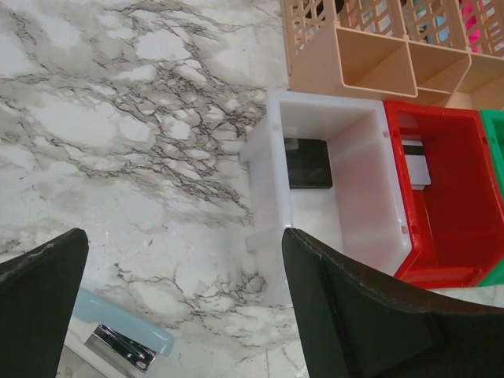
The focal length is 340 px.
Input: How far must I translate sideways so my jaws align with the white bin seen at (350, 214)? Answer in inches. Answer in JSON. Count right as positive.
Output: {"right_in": 6.3}
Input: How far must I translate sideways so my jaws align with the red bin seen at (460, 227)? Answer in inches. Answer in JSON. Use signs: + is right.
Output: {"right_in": 11.2}
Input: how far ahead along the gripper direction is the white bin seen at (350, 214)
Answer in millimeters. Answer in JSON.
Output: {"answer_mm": 125}
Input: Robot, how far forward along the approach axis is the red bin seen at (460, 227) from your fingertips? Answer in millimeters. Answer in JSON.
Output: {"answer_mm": 119}
